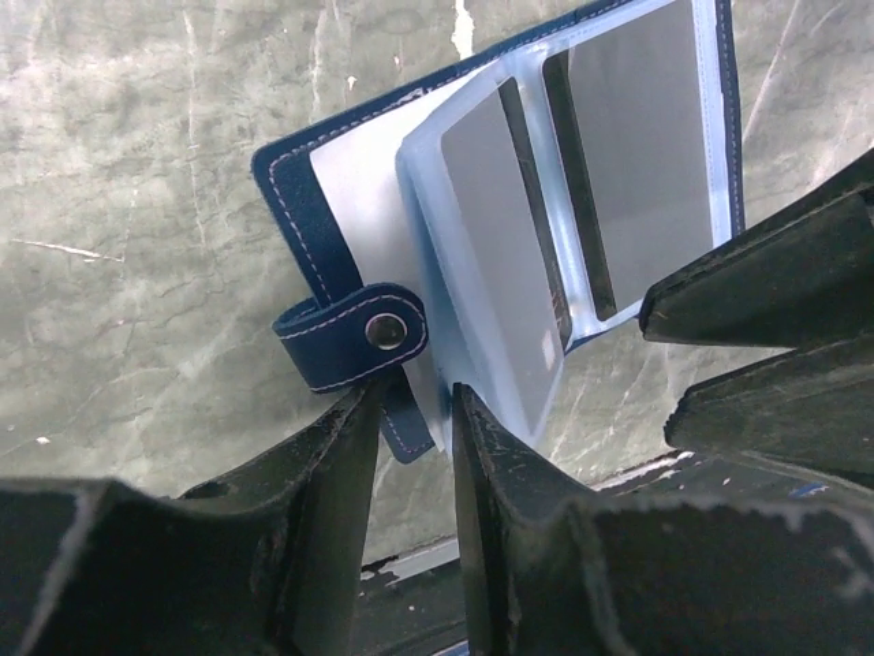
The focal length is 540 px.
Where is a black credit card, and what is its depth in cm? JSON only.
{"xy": [511, 101], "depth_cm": 13.9}
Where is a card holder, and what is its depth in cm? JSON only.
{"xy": [350, 192], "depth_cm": 12.6}
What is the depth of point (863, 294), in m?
0.117
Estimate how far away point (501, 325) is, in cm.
14.0
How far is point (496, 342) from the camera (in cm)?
13.9
